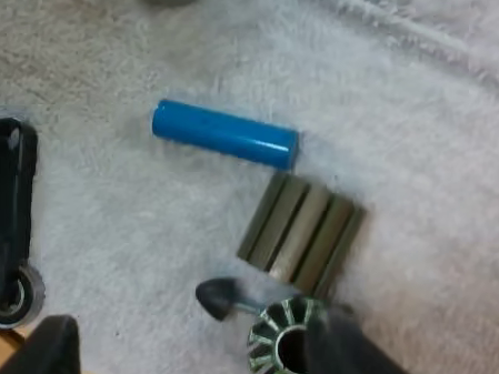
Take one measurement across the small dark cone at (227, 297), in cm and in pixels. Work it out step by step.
True size ≈ 1.5 cm
Endpoints: (222, 278), (231, 312)
Size in pixels = √((231 − 222)² + (312 − 278)²) = 35 px
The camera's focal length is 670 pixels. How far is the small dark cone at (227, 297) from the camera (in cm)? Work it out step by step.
Depth = focal length × true size ÷ size in pixels = 670 × 1.5 ÷ 35 = 28.7 cm
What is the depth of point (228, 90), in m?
0.315
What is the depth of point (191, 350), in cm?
30.3
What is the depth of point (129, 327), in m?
0.314
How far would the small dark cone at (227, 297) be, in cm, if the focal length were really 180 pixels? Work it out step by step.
Depth = focal length × true size ÷ size in pixels = 180 × 1.5 ÷ 35 = 7.7 cm
